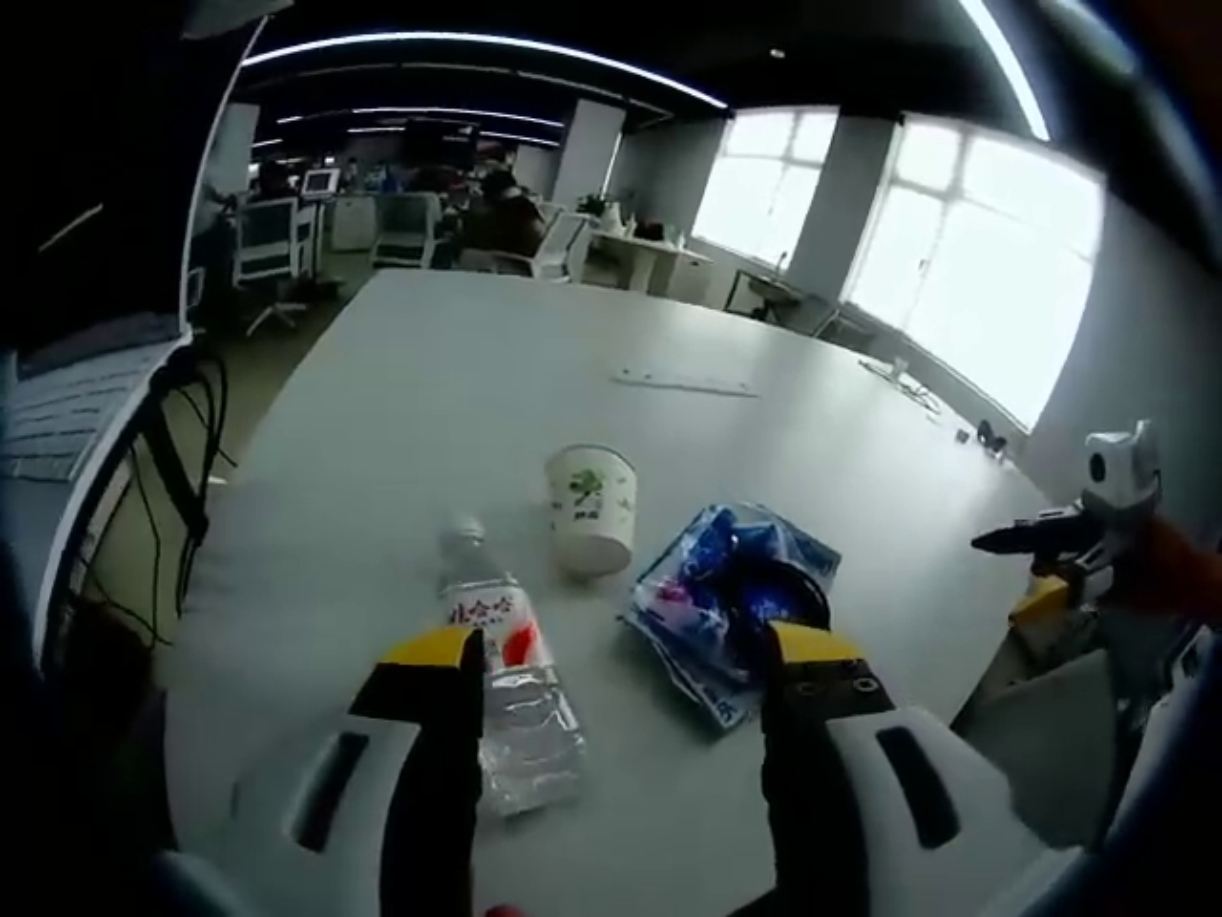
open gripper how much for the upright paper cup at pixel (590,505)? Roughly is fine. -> 2 inches
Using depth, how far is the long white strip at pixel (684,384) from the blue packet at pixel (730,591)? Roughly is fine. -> 16 inches
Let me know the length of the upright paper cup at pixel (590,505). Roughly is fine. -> 4 inches
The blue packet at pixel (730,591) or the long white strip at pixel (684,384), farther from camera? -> the long white strip
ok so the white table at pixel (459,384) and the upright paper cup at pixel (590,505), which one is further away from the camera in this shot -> the white table
